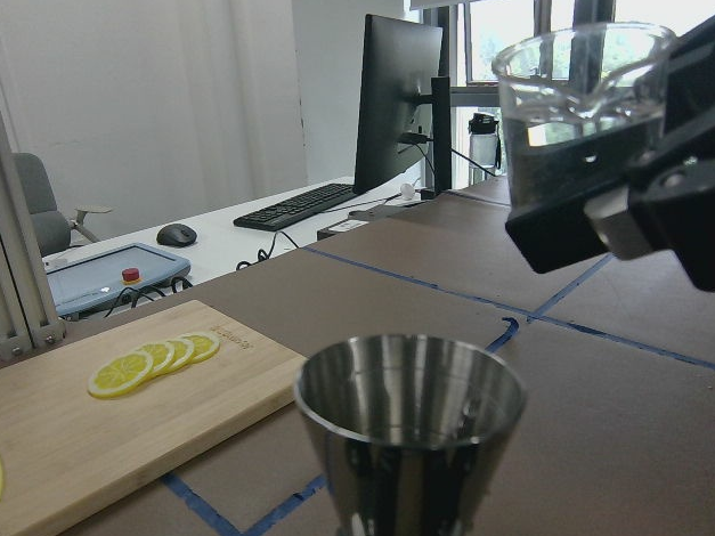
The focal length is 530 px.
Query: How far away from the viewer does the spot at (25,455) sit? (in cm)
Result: about 38.8 centimetres
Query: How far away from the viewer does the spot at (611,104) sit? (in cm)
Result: about 14.3 centimetres
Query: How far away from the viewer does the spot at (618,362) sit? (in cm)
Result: about 49.5 centimetres
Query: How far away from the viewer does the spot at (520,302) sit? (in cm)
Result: about 62.3 centimetres
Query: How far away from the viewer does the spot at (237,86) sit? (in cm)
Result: about 258.4 centimetres
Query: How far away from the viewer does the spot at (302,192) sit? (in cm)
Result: about 164.3 centimetres
